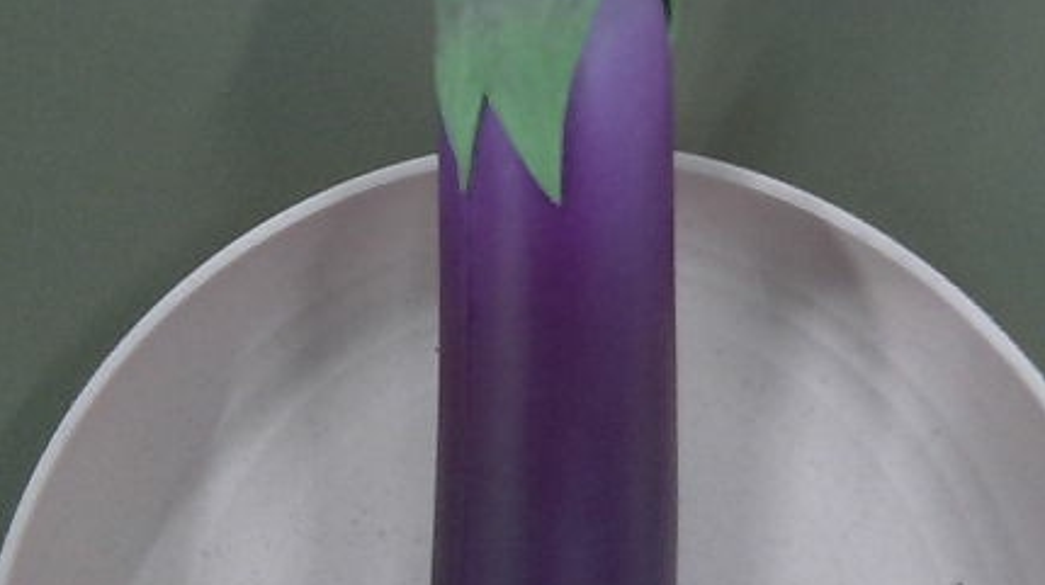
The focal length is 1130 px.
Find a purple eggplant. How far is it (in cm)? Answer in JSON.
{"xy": [555, 491], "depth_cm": 16.2}
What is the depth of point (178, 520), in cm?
21.3
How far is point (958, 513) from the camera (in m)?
0.201
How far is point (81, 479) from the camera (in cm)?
19.9
